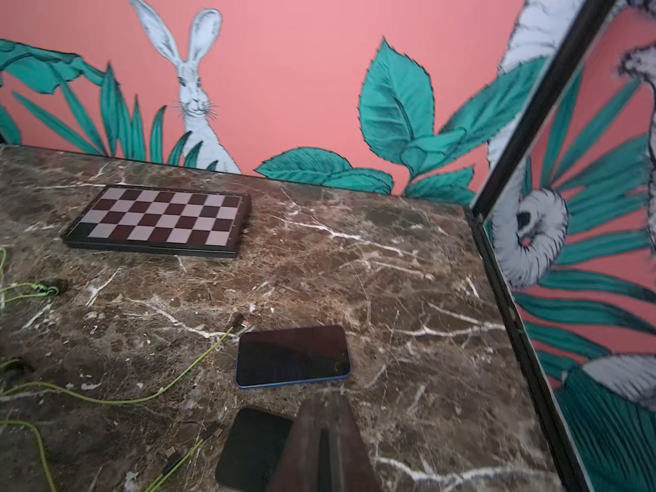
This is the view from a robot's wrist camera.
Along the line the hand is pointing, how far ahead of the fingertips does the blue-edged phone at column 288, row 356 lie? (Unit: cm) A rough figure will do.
21 centimetres.
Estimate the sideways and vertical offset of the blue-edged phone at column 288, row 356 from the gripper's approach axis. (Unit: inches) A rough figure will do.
2 inches left; 7 inches down.
